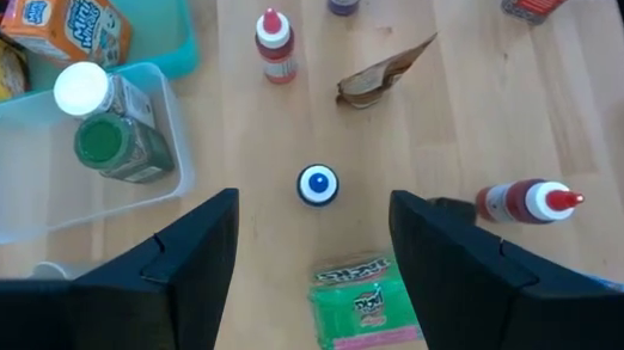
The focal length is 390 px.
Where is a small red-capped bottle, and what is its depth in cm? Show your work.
Pixel: (275, 35)
Endpoints: (257, 47), (293, 44)
Span in the image = √((293 - 257)² + (47 - 44)²) = 36 px
True span ≈ 3.1 cm
Depth = focal length × true span / span in the image = 390 × 3.1 / 36 = 33.6 cm
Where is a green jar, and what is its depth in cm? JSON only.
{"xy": [121, 147], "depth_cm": 29.5}
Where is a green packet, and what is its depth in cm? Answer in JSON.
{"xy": [365, 318], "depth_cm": 24.4}
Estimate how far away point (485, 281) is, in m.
0.06
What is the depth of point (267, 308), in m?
0.37
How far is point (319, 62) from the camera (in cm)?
41.2
